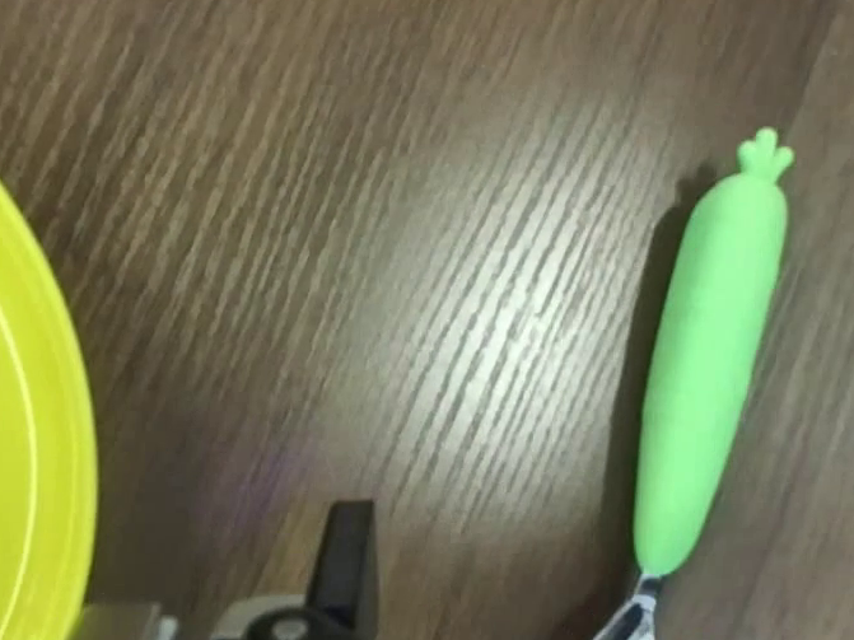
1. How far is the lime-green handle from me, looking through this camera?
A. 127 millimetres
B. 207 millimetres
B
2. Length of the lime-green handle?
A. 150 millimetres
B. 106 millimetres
B
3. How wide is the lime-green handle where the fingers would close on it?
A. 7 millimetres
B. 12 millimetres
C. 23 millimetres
C
